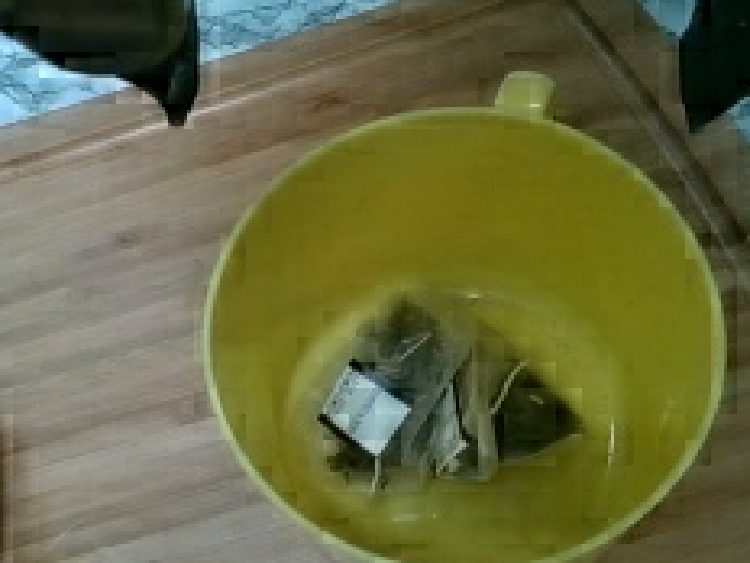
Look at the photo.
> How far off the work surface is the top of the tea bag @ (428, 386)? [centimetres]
Its top is 4.9 cm up.
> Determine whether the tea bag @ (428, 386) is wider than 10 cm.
no
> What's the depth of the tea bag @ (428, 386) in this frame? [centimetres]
26.1 cm.
